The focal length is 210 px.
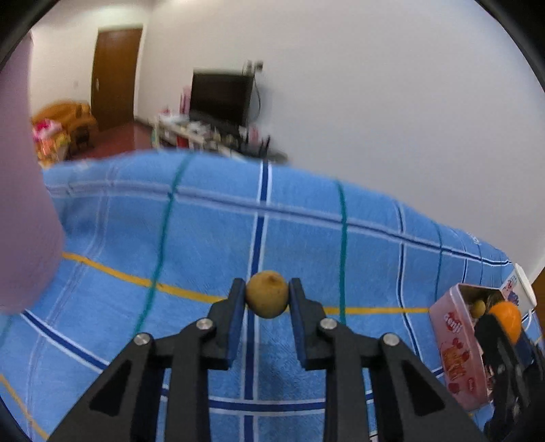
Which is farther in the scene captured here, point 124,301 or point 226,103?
point 226,103

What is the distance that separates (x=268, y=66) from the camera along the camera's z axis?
3.843 feet

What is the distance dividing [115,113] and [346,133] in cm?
387.0

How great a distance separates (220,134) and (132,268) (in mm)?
1535

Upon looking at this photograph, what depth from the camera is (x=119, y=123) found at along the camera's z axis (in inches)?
107.67

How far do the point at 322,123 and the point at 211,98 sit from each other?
0.98m

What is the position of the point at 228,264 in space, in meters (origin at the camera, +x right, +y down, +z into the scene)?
(-0.031, 0.025, 0.165)

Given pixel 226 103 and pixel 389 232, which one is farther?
pixel 226 103

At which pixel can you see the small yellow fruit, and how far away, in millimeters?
[268,294], 105 millimeters

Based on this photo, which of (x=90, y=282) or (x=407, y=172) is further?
(x=407, y=172)

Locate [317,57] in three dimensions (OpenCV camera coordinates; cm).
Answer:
(32.6, -111.9, 94.9)

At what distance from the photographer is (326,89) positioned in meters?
1.03

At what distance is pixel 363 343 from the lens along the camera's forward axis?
0.07 m

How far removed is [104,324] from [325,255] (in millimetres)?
191

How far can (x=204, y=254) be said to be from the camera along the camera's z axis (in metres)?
0.16

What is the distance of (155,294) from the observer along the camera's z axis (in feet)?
0.47

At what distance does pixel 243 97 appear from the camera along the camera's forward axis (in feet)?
4.14

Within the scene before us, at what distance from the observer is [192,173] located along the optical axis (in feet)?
0.59
